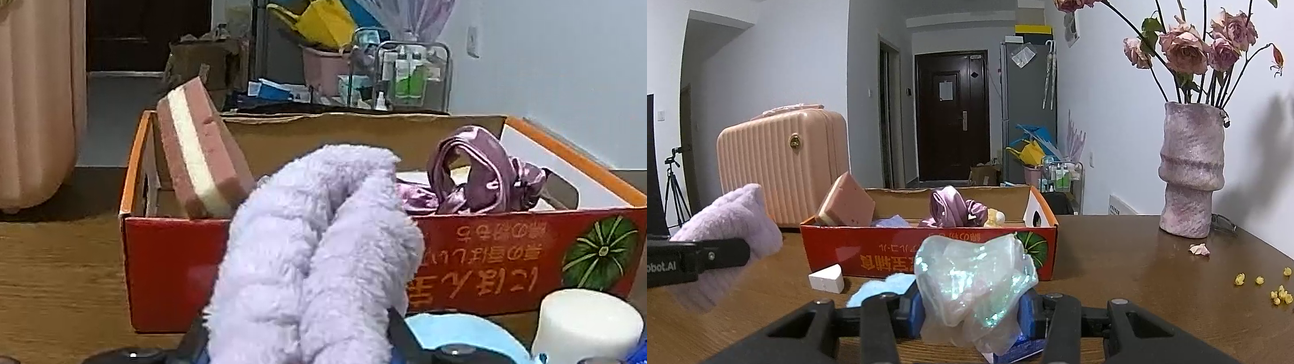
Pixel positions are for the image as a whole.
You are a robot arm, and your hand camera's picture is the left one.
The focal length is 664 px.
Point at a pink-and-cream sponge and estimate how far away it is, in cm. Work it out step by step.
Pixel: (204, 151)
Edges: (168, 172), (232, 137)
Size in the image = √((232 - 168)² + (172 - 137)²) = 73 px
Physical size ≈ 3.9 cm
Distance = focal length · physical size / size in the image = 664 · 3.9 / 73 = 35.5 cm
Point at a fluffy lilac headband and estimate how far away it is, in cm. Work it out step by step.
Pixel: (313, 302)
Edges: (204, 314), (388, 336)
Size in the image = √((388 - 204)² + (336 - 314)²) = 185 px
Physical size ≈ 3.6 cm
Distance = focal length · physical size / size in the image = 664 · 3.6 / 185 = 12.9 cm
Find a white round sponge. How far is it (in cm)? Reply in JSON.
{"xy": [584, 323], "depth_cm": 32.5}
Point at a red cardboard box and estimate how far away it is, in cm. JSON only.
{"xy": [494, 266], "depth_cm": 37.8}
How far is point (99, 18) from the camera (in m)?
4.662
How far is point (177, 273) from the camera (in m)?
0.345
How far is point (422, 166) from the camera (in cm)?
59.6
